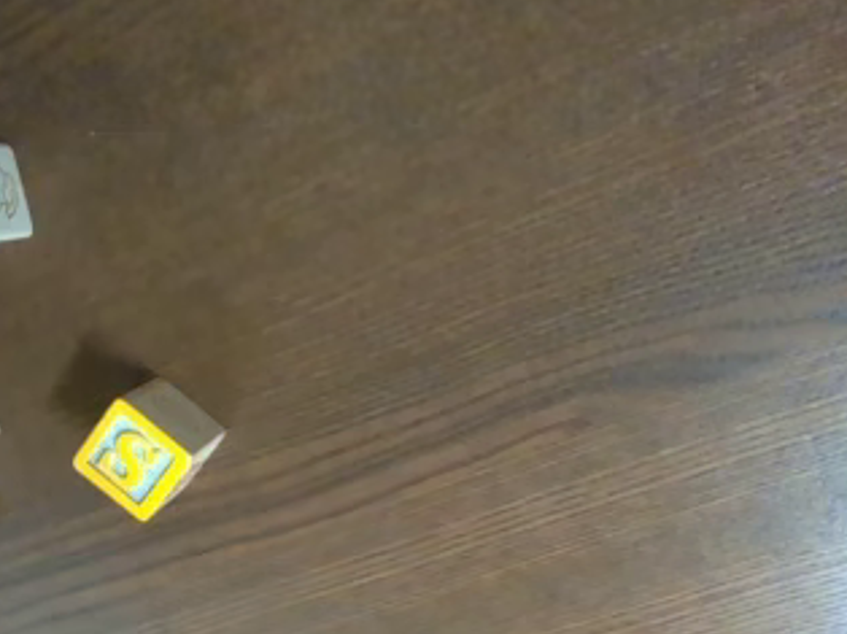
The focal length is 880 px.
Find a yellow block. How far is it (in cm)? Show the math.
Location: (130, 459)
Endpoints: (95, 430), (173, 493)
Size in pixels = sqrt((173 - 95)**2 + (493 - 430)**2) = 100 px
Real size ~ 3.1 cm
Depth = focal length * real size / size in pixels = 880 * 3.1 / 100 = 27.3 cm
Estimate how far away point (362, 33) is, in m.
0.263
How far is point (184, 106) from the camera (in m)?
0.276
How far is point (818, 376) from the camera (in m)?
0.273
